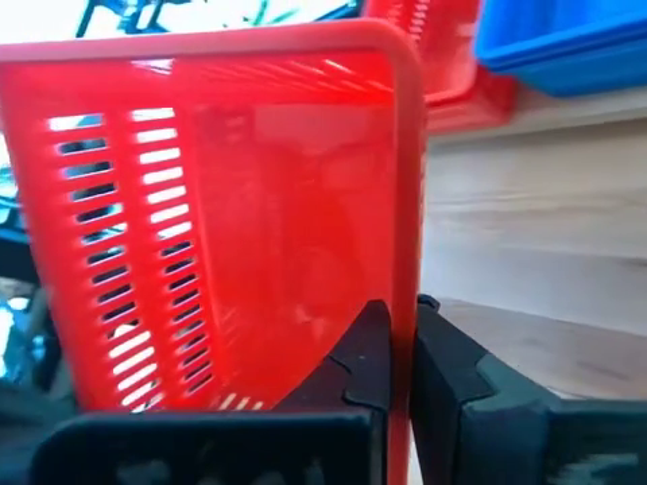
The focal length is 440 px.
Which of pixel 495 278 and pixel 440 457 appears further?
pixel 495 278

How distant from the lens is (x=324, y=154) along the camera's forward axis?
0.160 meters

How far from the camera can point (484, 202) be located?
32.8 centimetres

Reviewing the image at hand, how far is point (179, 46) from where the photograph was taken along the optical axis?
92mm

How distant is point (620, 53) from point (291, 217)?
6.64 inches

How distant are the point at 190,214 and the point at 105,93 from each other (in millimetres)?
53

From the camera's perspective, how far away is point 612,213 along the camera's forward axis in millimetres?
258

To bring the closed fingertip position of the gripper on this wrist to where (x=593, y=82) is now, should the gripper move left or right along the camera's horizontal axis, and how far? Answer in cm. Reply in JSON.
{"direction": "right", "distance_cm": 13.1}

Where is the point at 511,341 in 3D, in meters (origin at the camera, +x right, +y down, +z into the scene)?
(0.125, 0.066, 0.282)

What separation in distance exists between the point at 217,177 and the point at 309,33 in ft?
0.343

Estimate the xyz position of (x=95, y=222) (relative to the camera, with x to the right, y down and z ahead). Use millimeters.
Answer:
(-74, -6, 148)

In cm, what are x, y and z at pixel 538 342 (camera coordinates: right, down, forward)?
(13.7, 6.4, 26.9)

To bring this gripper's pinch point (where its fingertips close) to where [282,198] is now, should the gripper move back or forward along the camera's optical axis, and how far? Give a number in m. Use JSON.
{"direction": "forward", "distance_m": 0.062}

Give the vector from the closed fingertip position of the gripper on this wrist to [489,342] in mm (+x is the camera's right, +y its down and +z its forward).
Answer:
(97, 50, 185)

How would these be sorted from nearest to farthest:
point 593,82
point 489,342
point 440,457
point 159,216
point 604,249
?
point 440,457 → point 159,216 → point 593,82 → point 604,249 → point 489,342

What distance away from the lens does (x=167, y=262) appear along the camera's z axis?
0.555ft

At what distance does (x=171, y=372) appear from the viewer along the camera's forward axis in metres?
0.172

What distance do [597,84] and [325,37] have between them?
0.224 metres

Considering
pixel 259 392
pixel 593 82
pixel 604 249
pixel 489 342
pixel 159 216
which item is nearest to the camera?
pixel 159 216

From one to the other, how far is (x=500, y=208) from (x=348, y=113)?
205 millimetres

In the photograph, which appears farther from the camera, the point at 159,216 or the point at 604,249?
the point at 604,249

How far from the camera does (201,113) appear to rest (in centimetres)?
16.8

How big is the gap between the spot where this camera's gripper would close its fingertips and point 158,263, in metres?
0.099

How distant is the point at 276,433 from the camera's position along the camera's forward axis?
35 millimetres

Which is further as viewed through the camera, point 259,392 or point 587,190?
point 587,190

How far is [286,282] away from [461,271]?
0.191 meters

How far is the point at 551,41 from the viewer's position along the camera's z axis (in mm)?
197
